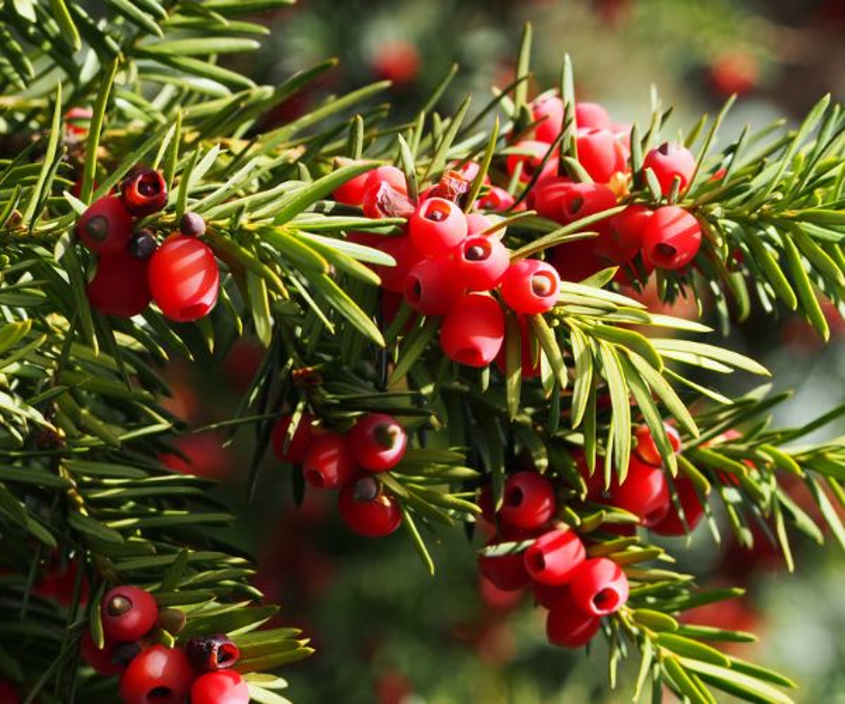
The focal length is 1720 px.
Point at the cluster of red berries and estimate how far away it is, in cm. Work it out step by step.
Location: (452, 262)
Opposite edges: (365, 175), (523, 324)
Apparent span = sqrt((523 - 365)^2 + (324 - 175)^2) = 217 px
Physical span: about 3.1 cm
Depth = focal length * physical span / apparent span = 1720 * 3.1 / 217 = 24.6 cm
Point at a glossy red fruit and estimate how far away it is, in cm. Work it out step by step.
Location: (183, 278)
Opposite edges: (179, 235), (188, 321)
Apparent span = sqrt((188 - 179)^2 + (321 - 235)^2) = 86 px
Physical span: about 1.2 cm
Depth = focal length * physical span / apparent span = 1720 * 1.2 / 86 = 24.0 cm
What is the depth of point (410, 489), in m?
0.27
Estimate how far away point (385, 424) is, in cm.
26.5
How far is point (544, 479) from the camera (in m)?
0.28
